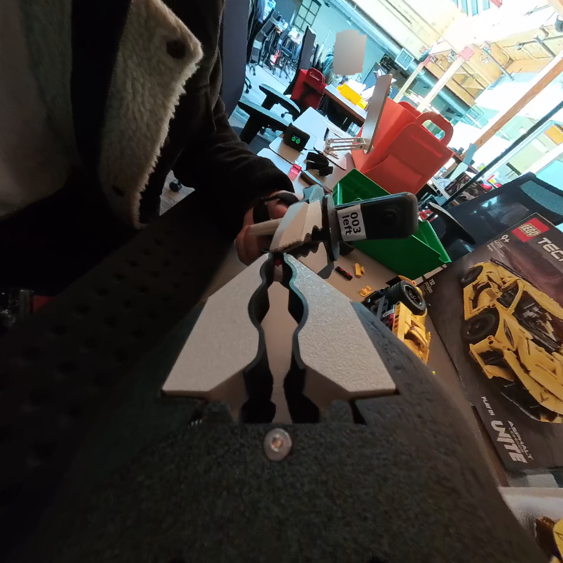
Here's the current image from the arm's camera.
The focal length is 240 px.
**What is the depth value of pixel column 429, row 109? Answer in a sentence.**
Relative to the camera, pixel column 429, row 109 sits at a depth of 174.4 in.

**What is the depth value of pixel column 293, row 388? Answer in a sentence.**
Relative to the camera, pixel column 293, row 388 sits at a depth of 10.6 in.

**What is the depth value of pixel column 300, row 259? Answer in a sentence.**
Relative to the camera, pixel column 300, row 259 sits at a depth of 6.8 in.

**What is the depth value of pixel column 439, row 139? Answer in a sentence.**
Relative to the camera, pixel column 439, row 139 sits at a depth of 36.9 in.

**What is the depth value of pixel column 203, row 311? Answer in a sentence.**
Relative to the camera, pixel column 203, row 311 sits at a depth of 3.6 in.

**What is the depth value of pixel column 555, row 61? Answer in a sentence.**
Relative to the camera, pixel column 555, row 61 sits at a depth of 137.9 in.

